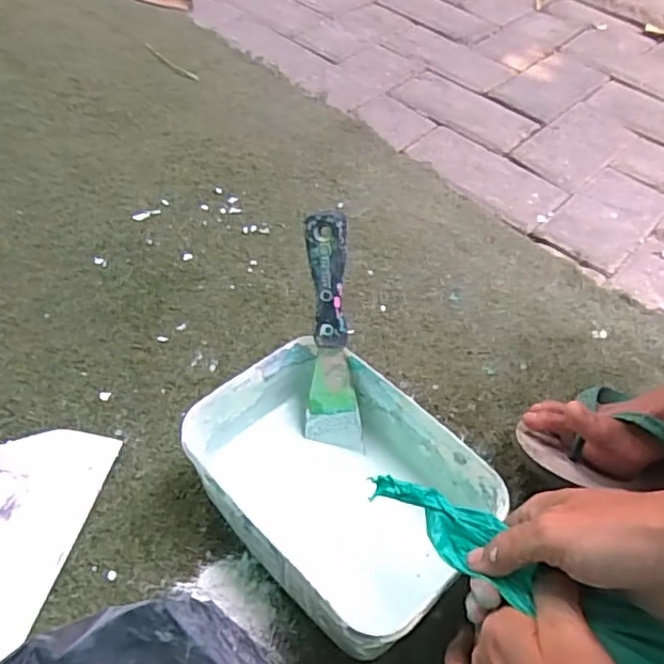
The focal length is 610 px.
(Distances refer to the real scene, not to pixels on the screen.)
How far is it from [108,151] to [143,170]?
63mm

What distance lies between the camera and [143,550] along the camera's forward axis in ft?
1.43

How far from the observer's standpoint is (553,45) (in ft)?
3.33

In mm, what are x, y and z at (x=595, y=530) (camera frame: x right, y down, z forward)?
(115, 87, 268)

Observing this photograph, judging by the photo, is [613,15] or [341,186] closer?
[341,186]

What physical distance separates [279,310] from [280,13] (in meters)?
0.69

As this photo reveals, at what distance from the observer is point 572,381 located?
0.56 meters

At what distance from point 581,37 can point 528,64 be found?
14.1 centimetres

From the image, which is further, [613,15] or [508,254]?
[613,15]

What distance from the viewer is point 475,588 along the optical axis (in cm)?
31.1

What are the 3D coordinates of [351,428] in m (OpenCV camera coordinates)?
(0.015, 0.073, 0.462)

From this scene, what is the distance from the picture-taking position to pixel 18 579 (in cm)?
42.1

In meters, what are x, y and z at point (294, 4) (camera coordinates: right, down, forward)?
(-0.066, -0.572, 1.073)

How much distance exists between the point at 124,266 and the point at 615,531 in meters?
0.51

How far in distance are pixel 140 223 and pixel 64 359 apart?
0.19 metres

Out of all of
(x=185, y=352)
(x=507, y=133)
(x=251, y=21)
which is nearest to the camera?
(x=185, y=352)

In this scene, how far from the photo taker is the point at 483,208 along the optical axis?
74.5cm

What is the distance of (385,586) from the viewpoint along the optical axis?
0.42m

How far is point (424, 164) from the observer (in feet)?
2.61

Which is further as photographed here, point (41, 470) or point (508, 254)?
point (508, 254)

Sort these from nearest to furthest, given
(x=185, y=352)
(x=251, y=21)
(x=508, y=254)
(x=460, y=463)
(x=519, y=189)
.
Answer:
1. (x=460, y=463)
2. (x=185, y=352)
3. (x=508, y=254)
4. (x=519, y=189)
5. (x=251, y=21)

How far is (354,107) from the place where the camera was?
86.5 centimetres

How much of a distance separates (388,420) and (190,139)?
0.49 meters
